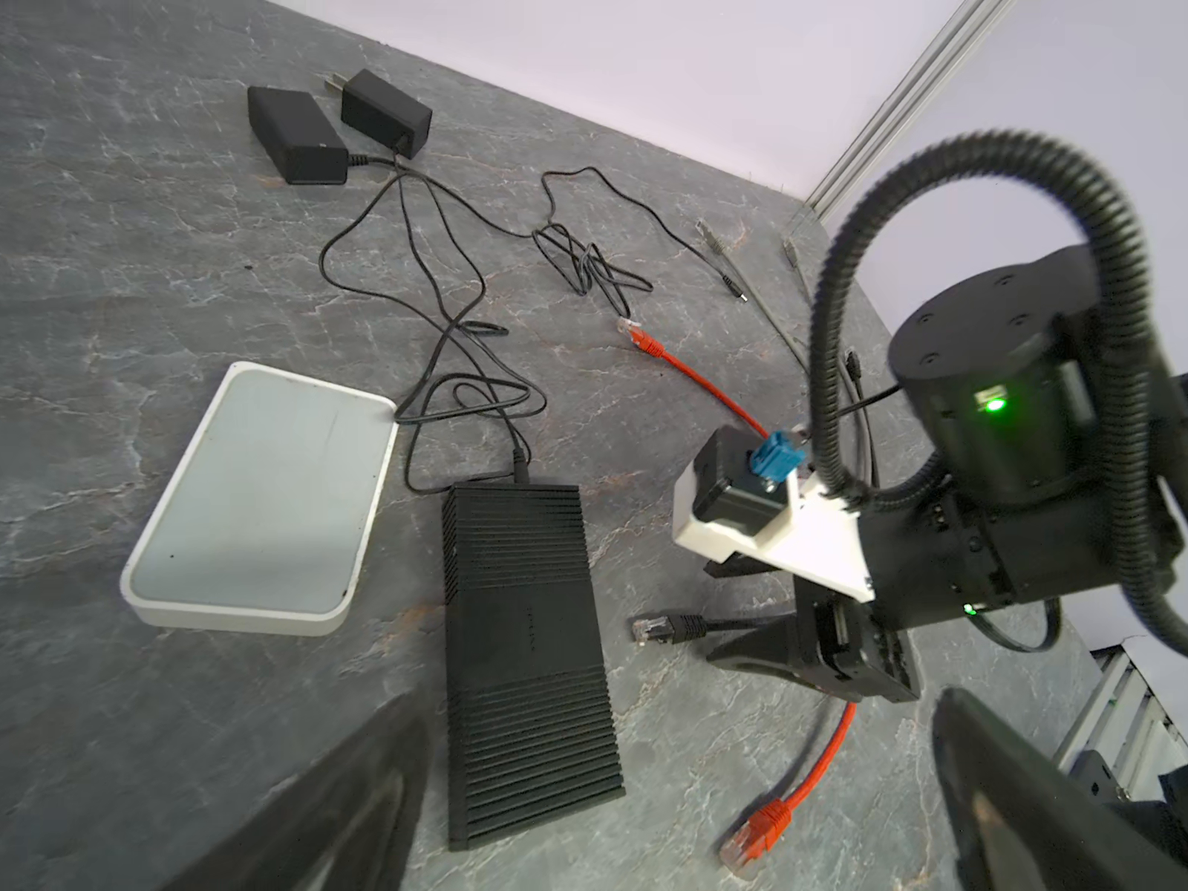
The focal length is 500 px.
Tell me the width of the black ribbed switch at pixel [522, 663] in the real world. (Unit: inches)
2.7 inches.

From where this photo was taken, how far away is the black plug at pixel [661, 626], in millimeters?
284 millimeters.

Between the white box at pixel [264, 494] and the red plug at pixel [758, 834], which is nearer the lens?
The white box.

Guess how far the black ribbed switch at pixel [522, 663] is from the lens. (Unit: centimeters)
22.2 centimeters.

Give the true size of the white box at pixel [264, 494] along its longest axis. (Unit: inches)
4.1 inches.

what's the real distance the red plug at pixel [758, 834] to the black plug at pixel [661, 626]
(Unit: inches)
4.2 inches.

